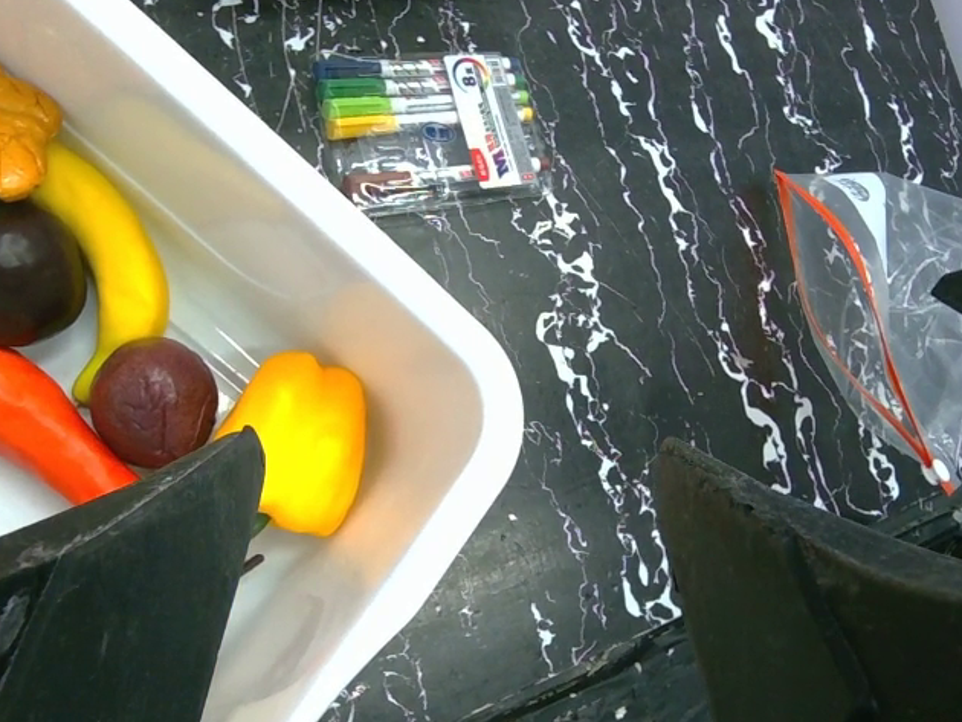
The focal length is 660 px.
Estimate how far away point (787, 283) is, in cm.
51.3
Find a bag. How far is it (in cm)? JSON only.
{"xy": [939, 388], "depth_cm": 55.1}
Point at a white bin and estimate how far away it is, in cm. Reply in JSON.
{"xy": [292, 278], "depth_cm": 29.5}
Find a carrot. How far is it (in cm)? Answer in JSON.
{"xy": [0, 400], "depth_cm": 28.1}
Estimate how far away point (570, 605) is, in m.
0.403
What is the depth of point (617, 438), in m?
0.434
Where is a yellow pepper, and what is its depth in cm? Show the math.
Position in the image: (301, 405)
Edge pixels: (240, 399), (360, 480)
Size in the image = √((360 − 240)² + (480 − 399)²) = 145 px
True size ≈ 6.7 cm
Distance = focal length × true size ÷ size in the image = 660 × 6.7 ÷ 145 = 30.5 cm
